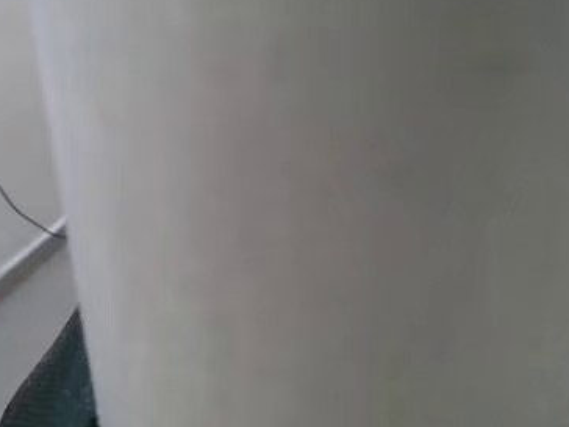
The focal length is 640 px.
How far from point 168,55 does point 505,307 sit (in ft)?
0.114

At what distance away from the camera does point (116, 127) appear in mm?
49

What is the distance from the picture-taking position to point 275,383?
57 mm

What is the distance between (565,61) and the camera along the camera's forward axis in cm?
4.7

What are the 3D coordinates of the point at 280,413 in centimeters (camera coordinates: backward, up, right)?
(-5.7, -1.8, 0.0)

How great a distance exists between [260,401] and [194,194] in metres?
0.020

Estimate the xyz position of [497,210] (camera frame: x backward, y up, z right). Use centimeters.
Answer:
(-5.1, 0.0, 1.7)

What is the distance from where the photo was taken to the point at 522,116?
4.8 cm

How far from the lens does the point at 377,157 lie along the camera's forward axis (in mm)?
49

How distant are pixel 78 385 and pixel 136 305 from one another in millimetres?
16

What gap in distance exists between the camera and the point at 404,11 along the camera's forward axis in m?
0.045

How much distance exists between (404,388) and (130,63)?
36mm

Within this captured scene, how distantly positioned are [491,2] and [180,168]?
2.5cm

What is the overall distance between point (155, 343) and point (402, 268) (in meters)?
0.022

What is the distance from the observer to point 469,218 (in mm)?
51

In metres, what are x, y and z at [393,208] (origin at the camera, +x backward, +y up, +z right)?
(-0.051, 0.000, 0.008)

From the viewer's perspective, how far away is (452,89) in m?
0.047

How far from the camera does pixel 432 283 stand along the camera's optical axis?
0.176 feet
